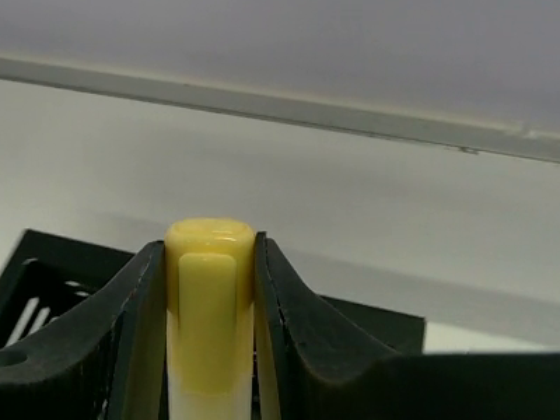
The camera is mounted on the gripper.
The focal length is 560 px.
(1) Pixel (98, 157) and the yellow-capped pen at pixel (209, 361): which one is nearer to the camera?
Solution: The yellow-capped pen at pixel (209, 361)
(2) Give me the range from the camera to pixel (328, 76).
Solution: 0.465 meters
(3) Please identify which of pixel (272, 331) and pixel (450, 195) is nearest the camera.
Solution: Pixel (272, 331)
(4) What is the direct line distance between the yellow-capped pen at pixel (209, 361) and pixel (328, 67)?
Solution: 0.354 meters
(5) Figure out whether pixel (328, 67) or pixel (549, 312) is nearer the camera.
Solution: Pixel (549, 312)
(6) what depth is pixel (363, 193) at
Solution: 0.414 meters
